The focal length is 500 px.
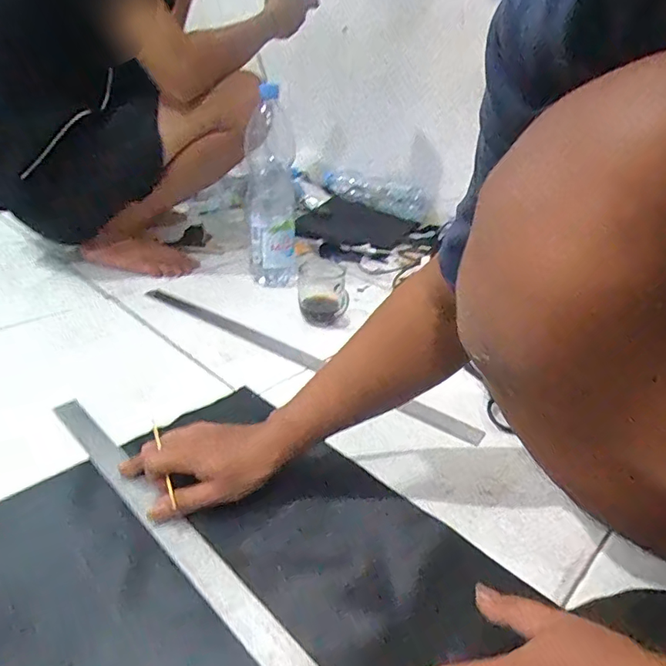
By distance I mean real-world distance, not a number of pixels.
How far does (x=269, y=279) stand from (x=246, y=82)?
0.36m

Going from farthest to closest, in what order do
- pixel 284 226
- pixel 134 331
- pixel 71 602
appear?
pixel 284 226
pixel 134 331
pixel 71 602

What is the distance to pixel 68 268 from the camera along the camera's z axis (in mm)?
922

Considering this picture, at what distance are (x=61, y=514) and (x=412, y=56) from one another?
1224mm

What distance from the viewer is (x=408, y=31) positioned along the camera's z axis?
4.003 ft

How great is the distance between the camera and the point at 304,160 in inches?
56.32

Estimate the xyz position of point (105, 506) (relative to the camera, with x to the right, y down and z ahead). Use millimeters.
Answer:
(-214, 164, 471)

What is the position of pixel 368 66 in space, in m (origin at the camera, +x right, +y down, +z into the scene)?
(0.099, -0.733, 1.372)

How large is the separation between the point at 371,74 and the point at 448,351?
1.21 m

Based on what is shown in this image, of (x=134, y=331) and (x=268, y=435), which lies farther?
(x=134, y=331)

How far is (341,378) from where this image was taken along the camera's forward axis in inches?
18.08

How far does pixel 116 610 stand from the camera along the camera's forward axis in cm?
39.4

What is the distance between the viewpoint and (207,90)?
793mm

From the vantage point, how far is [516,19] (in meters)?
0.21

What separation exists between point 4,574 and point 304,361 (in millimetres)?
416

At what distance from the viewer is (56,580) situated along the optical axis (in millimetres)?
408

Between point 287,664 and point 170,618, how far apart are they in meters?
0.10

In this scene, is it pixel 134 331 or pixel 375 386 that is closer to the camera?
pixel 375 386

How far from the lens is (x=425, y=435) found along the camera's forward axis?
57.3 centimetres

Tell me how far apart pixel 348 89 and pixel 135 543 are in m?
1.25

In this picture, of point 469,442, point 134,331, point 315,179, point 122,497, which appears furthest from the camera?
point 315,179

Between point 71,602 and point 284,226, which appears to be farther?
point 284,226

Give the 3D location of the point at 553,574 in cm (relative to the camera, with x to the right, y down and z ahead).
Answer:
(19.1, 20.8, 43.0)
